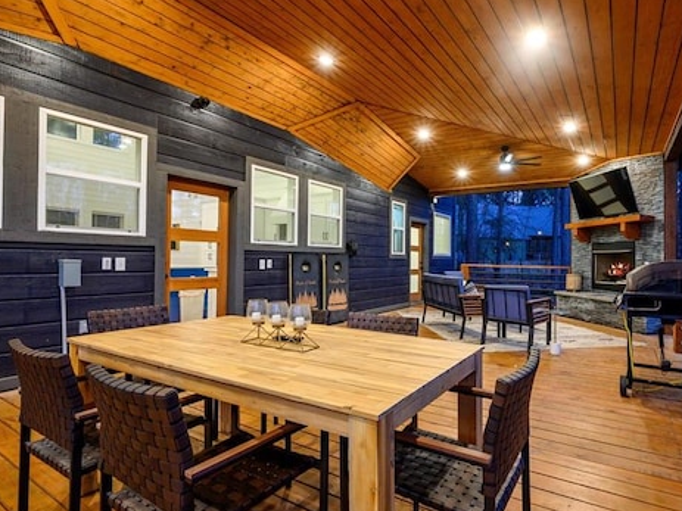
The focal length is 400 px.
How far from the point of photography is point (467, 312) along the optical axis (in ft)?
18.1

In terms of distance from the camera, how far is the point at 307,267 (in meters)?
6.28

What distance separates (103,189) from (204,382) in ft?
11.1

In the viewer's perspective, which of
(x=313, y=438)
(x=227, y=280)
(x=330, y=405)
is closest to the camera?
(x=330, y=405)

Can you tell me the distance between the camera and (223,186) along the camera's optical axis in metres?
5.22

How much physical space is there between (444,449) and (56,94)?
428cm

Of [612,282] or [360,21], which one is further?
[612,282]

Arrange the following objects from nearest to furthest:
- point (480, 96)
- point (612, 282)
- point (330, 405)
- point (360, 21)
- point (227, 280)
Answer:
point (330, 405), point (360, 21), point (480, 96), point (227, 280), point (612, 282)

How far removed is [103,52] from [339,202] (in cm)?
380

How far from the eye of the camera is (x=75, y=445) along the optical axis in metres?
1.52

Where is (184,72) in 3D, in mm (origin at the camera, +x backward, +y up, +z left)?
(-4507, 1940, 1621)

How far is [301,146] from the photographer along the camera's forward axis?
6.20 metres

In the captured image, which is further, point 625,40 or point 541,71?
point 541,71

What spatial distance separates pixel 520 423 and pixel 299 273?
16.4 ft

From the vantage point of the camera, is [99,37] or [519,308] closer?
[99,37]

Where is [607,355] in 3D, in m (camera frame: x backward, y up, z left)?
(-4.33, -1.18, -3.13)

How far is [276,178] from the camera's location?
6030mm

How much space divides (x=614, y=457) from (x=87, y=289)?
442 cm

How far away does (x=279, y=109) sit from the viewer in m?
5.51

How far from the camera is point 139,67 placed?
430cm

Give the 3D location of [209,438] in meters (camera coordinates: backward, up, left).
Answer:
(-2.05, -0.90, 0.63)

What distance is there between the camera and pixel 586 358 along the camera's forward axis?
13.9ft

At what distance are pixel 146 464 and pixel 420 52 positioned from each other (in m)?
3.71
